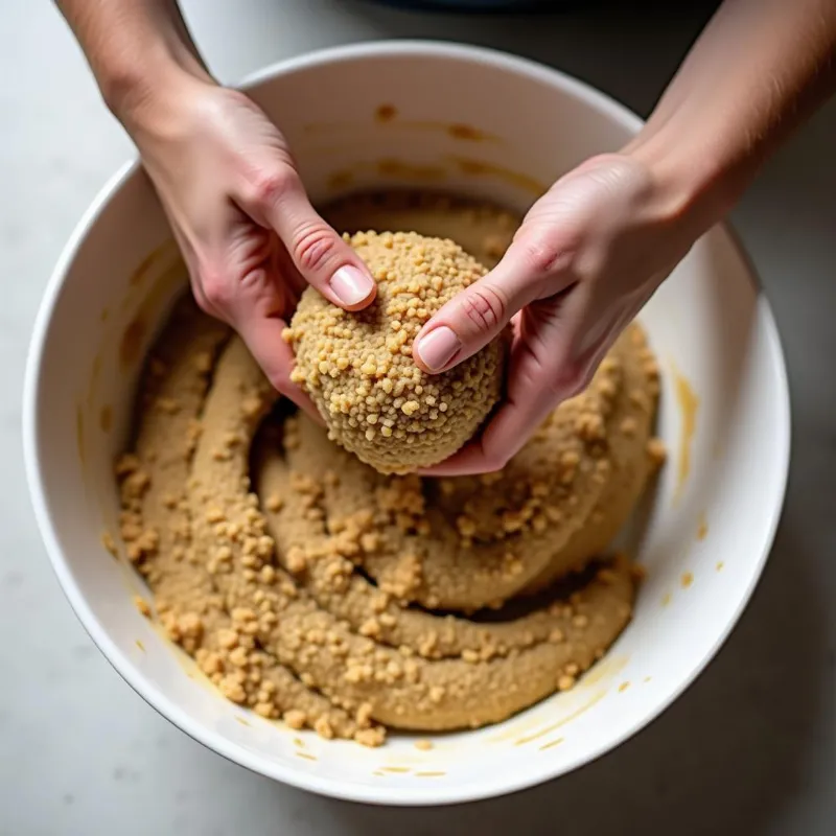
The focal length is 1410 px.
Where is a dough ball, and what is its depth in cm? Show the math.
Location: (384, 360)
Edges: (388, 232), (398, 472)
Size in the image = √((398 − 388)² + (472 − 232)²) = 240 px
True size ≈ 9.8 cm
Depth = focal length × true size / size in the image = 1410 × 9.8 / 240 = 57.6 cm
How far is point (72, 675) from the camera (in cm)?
69.6
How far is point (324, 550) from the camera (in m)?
0.657
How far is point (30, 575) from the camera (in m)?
0.706
